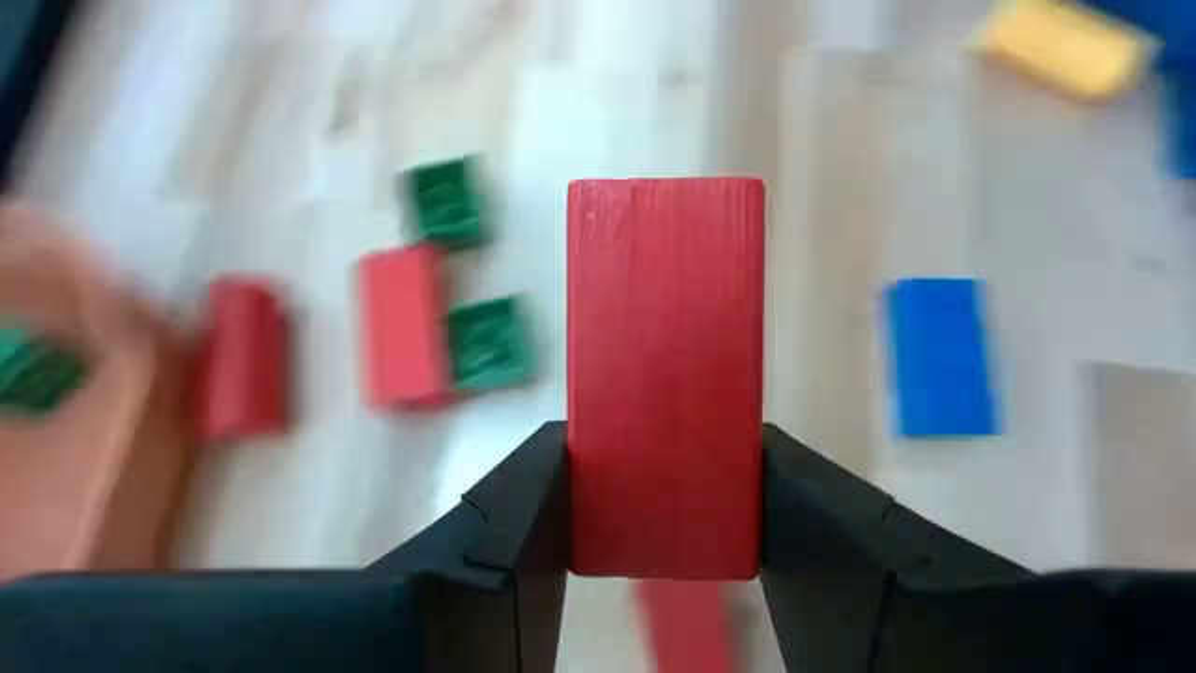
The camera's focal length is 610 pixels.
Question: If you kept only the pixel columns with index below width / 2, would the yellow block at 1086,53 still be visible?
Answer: No.

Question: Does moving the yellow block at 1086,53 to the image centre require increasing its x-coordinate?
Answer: No.

